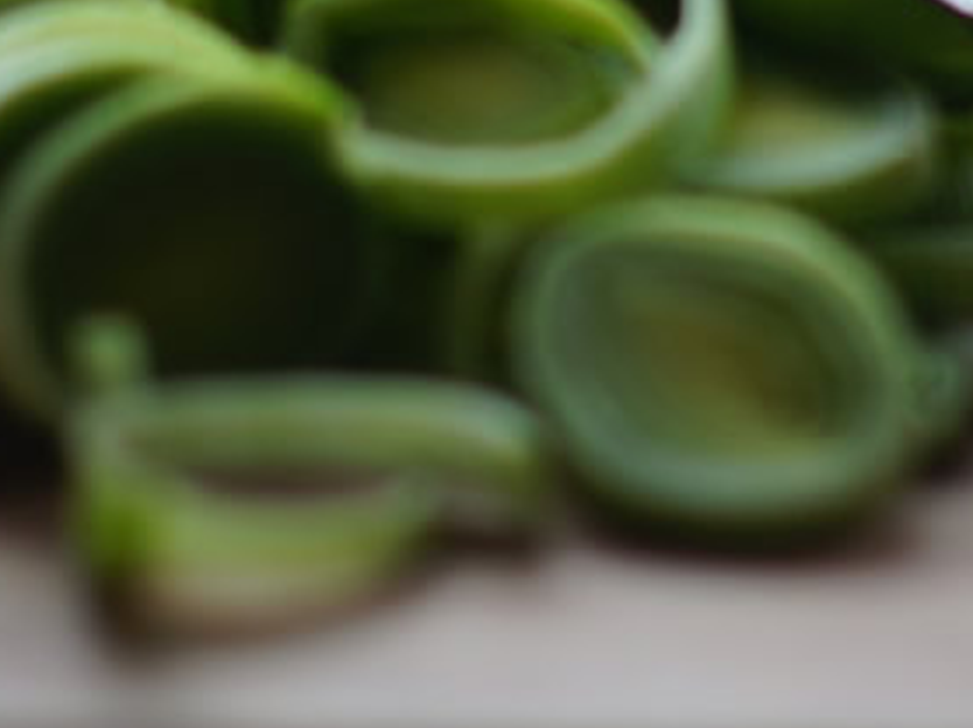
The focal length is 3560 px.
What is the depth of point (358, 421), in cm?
24.4
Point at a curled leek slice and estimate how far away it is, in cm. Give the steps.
Location: (288, 491)
Opposite edges: (75, 519), (544, 456)
Size in the image = √((544 - 75)² + (519 - 456)²) = 473 px
Physical size ≈ 3.2 cm
Depth = focal length × physical size / size in the image = 3560 × 3.2 / 473 = 24.1 cm
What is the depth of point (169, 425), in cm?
24.1
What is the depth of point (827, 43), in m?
0.28
